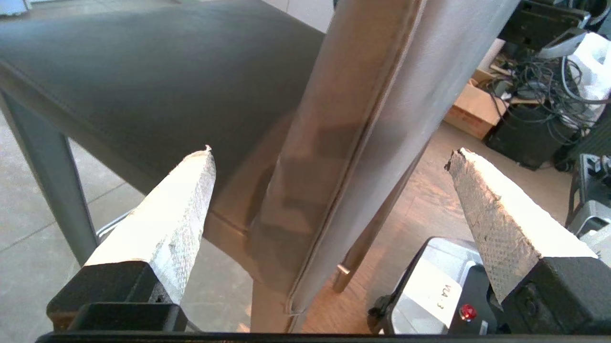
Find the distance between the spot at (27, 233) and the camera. 72.6 centimeters
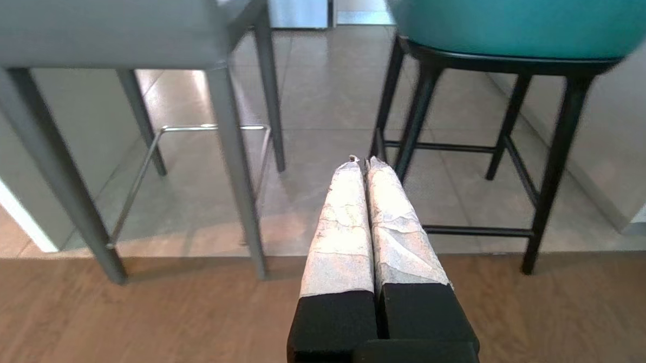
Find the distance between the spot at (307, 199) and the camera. 104.2 centimeters
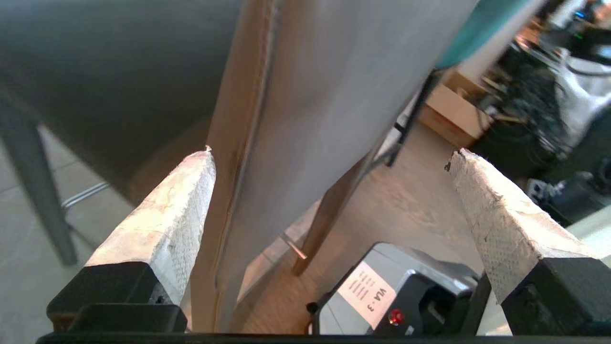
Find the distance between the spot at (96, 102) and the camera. 32.1 centimeters
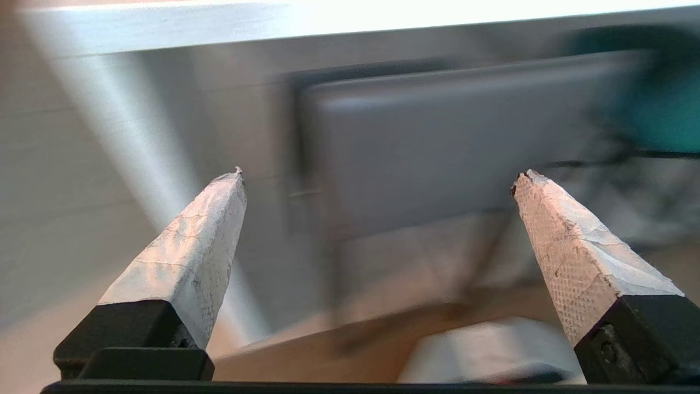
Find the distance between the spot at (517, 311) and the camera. 101.5 centimeters
